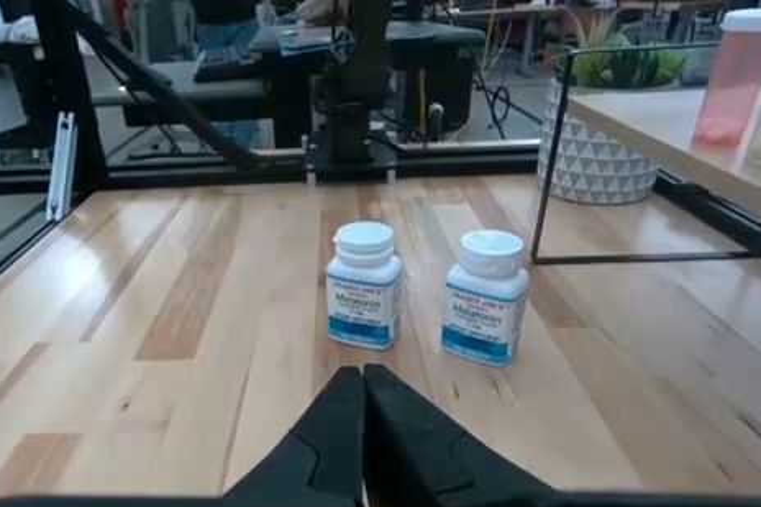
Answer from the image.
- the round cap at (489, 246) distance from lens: 33.7cm
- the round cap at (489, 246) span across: 3.6cm
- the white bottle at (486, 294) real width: 5.1cm
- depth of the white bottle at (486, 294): 34.0cm
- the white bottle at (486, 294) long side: 8.9cm
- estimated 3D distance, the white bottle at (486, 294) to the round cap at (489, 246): 3.0cm
